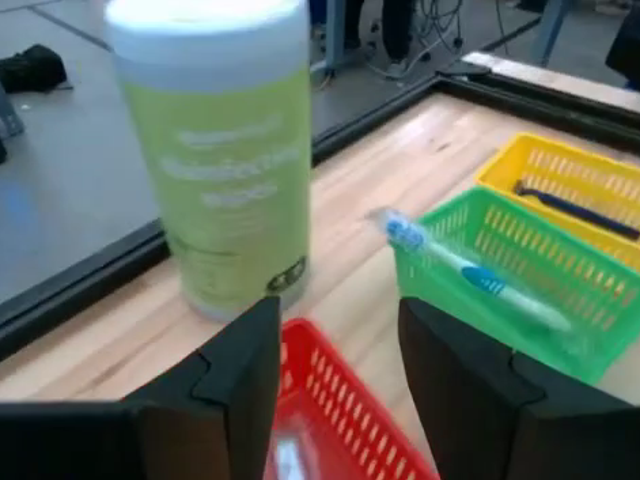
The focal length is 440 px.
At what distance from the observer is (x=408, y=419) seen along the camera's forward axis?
280 millimetres

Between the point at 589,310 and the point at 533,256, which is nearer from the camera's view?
the point at 589,310

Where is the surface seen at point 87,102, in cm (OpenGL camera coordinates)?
(-132.1, 77.9, -243.3)

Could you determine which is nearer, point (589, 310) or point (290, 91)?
point (290, 91)

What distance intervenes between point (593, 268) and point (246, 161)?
10.04 inches

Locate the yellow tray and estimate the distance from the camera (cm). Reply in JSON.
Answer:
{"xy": [625, 185], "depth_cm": 40.7}

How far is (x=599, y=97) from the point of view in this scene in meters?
0.61

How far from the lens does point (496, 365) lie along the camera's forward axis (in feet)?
0.23

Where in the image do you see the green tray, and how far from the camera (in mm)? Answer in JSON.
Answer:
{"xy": [544, 288], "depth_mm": 352}

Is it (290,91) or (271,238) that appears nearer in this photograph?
(290,91)

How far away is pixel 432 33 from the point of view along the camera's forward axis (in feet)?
9.41

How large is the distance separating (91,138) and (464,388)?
2.43 metres

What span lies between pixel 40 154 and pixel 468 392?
2.42m

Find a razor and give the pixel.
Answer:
(583, 211)

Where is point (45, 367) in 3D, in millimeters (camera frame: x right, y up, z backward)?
(-195, -91, -302)

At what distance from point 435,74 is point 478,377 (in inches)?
25.69

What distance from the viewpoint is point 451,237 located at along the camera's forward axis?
0.37 m

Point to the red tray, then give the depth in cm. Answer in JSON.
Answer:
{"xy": [332, 401], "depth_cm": 26.2}

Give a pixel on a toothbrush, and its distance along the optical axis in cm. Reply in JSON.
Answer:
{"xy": [477, 272], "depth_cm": 31.7}

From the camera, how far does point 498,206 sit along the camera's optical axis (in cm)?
36.4

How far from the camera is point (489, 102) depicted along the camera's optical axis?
60.6cm

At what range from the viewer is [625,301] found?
1.004 feet
